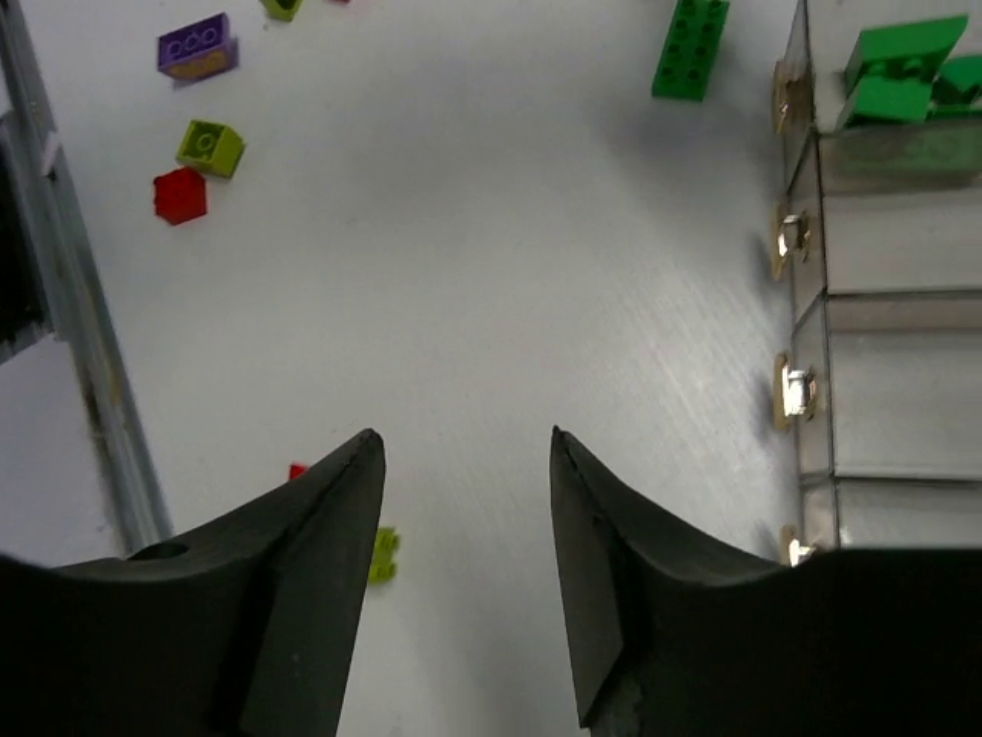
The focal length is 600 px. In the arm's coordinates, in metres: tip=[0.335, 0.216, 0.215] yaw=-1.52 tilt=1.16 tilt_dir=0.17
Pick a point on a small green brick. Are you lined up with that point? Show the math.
Small green brick: pixel (881, 100)
Spot straight below the gripper: (570, 496)
Error right in the image ≈ 0.163 m
Error up in the image ≈ 0.183 m
Image right, in the arm's axes = (cos(yaw), sin(yaw)) = (cos(-1.52), sin(-1.52)) = (0.051, -0.999)
Image up, in the arm's axes = (-sin(yaw), cos(yaw)) = (0.999, 0.051)
Move = error right · image right + error up · image up = 0.163 · (0.051, -0.999) + 0.183 · (0.999, 0.051) = (0.191, -0.154) m
New position = tip + move = (0.335, 0.216) + (0.191, -0.154) = (0.526, 0.062) m
Distance to move = √(0.191² + (-0.154)²) = 0.245 m
Lined up (within 0.02 m)? 0.245 ≥ 0.02, so no
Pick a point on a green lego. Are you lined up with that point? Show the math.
Green lego: pixel (694, 37)
Spot straight below the gripper: (570, 496)
Error right in the image ≈ 0.085 m
Error up in the image ≈ 0.271 m
Image right, in the arm's axes = (cos(yaw), sin(yaw)) = (cos(-1.52), sin(-1.52)) = (0.051, -0.999)
Image up, in the arm's axes = (-sin(yaw), cos(yaw)) = (0.999, 0.051)
Move = error right · image right + error up · image up = 0.085 · (0.051, -0.999) + 0.271 · (0.999, 0.051) = (0.275, -0.071) m
New position = tip + move = (0.335, 0.216) + (0.275, -0.071) = (0.610, 0.145) m
Distance to move = √(0.275² + (-0.071)²) = 0.284 m
Lined up (within 0.02 m)? 0.284 ≥ 0.02, so no
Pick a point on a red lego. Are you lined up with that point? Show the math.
Red lego: pixel (178, 191)
Spot straight below the gripper: (570, 496)
Error right in the image ≈ -0.282 m
Error up in the image ≈ 0.223 m
Image right, in the arm's axes = (cos(yaw), sin(yaw)) = (cos(-1.52), sin(-1.52)) = (0.051, -0.999)
Image up, in the arm's axes = (-sin(yaw), cos(yaw)) = (0.999, 0.051)
Move = error right · image right + error up · image up = -0.282 · (0.051, -0.999) + 0.223 · (0.999, 0.051) = (0.208, 0.293) m
New position = tip + move = (0.335, 0.216) + (0.208, 0.293) = (0.543, 0.509) m
Distance to move = √(0.208² + 0.293²) = 0.359 m
Lined up (within 0.02 m)? 0.359 ≥ 0.02, so no
